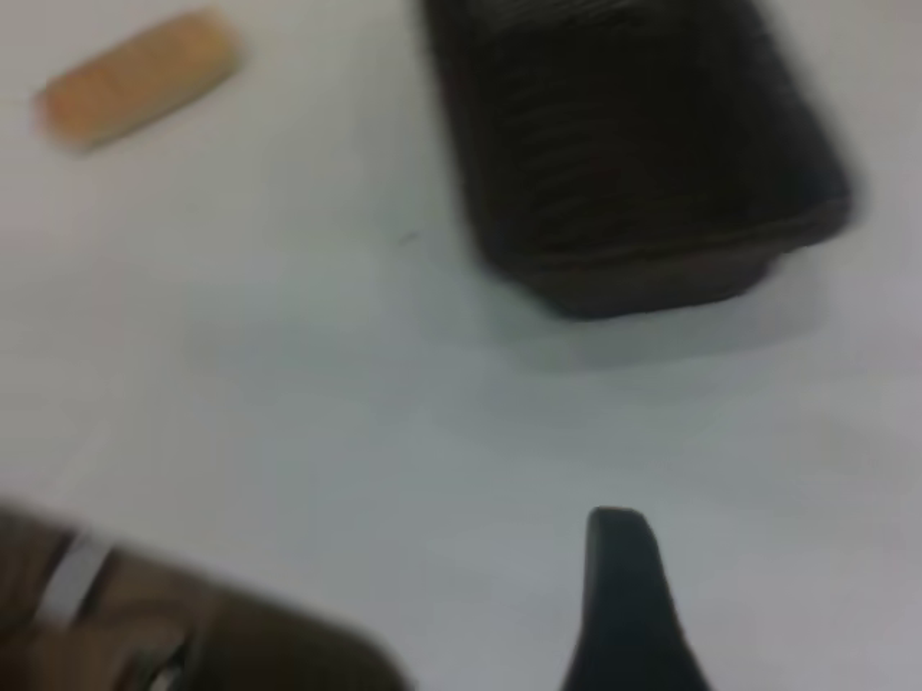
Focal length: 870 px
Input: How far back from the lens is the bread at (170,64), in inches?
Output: 24.9 in.
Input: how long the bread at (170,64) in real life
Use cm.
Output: 15.0 cm.
